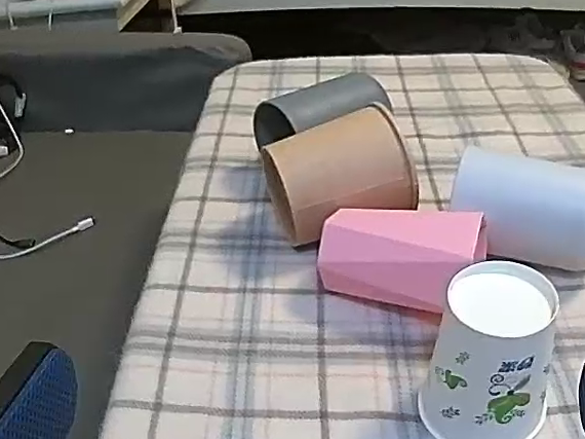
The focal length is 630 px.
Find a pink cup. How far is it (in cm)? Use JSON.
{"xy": [401, 258], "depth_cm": 36.0}
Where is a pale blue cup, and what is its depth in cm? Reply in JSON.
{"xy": [535, 212], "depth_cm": 38.8}
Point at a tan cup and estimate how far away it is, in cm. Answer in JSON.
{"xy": [340, 169], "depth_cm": 41.6}
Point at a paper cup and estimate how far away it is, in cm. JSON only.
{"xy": [489, 361], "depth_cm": 27.0}
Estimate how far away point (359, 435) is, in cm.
31.3
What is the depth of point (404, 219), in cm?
38.0
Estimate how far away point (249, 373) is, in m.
0.352
